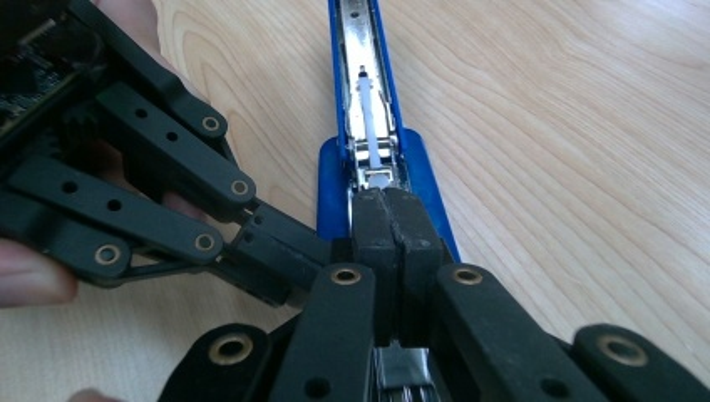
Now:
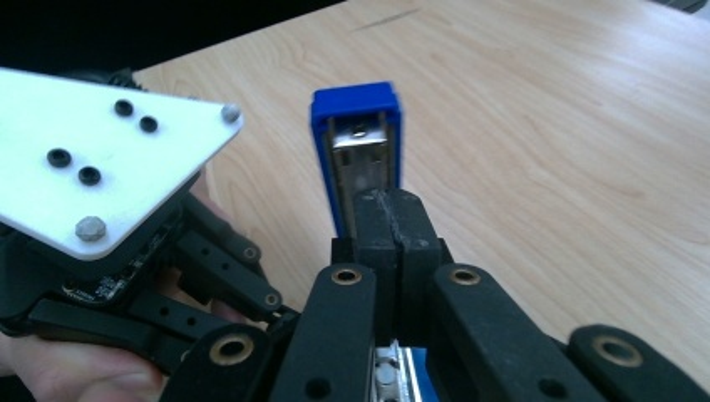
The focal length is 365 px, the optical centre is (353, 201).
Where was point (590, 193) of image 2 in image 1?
[641, 66]
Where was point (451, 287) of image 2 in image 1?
on the gripper
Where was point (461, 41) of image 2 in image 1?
out of view
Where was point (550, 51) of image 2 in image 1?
out of view
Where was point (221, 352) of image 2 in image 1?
on the gripper
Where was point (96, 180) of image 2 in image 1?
out of view
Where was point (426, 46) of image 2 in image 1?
out of view
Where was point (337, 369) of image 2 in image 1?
on the gripper
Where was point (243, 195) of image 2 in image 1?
[218, 75]
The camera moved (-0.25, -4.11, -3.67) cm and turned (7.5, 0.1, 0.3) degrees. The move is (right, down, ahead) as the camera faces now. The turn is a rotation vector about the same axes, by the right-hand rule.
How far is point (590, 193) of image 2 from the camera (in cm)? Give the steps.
Same point in image 1: (641, 66)
Lens distortion: small
Without the rotation = (641, 66) rotated by (-7.5, -0.1, -0.3) degrees = (628, 117)
Disparity in y = 117 - 193 = -76 px
Pixels from centre = 117 - 201 = -84 px
Depth = (focal length * move down - pixels from centre * move ahead) / disparity = (365 * (-4.11) - (-84) * (-3.67)) / (-76) = (-1500.15 - 308.28) / (-76) = -1808.43 / (-76) = 23.8 cm
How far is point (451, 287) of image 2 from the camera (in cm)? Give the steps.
Same point in image 1: it moves with the camera, so can't triangulate
Estimated depth ≈ 7.0 cm
